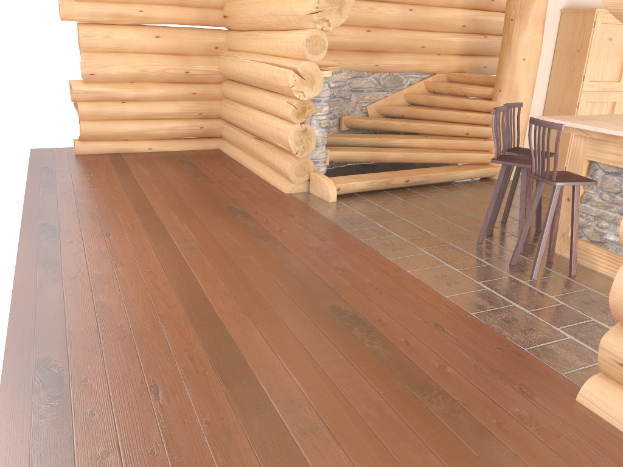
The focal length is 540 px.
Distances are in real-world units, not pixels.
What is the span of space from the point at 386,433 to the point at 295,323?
1.19 metres

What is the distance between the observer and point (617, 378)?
9.60ft

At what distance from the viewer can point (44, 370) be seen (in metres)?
3.11

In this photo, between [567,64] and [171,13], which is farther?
[171,13]

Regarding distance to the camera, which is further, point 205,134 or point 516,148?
point 205,134

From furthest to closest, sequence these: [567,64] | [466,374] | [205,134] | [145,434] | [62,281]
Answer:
[205,134], [567,64], [62,281], [466,374], [145,434]

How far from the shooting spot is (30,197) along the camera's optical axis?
6299 millimetres

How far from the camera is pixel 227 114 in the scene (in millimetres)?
8876

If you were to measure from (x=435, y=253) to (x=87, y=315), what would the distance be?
307 cm

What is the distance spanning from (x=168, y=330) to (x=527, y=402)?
7.38 ft

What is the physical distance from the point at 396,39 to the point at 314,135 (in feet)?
8.30

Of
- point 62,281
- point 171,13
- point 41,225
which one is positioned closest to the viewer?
point 62,281

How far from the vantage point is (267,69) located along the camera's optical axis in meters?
6.91

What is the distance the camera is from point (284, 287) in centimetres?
427

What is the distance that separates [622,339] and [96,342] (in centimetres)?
307

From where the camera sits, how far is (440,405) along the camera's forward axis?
116 inches

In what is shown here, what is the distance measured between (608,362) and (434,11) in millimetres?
6756

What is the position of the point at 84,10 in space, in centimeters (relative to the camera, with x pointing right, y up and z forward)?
(-335, 328, 795)

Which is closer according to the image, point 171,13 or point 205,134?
point 171,13

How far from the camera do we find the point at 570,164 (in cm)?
498

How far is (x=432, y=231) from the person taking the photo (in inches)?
224

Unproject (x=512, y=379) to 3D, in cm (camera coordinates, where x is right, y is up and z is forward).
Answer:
(119, -87, 321)

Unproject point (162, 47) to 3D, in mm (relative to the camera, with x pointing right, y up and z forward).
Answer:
(-2376, 2957, 8582)
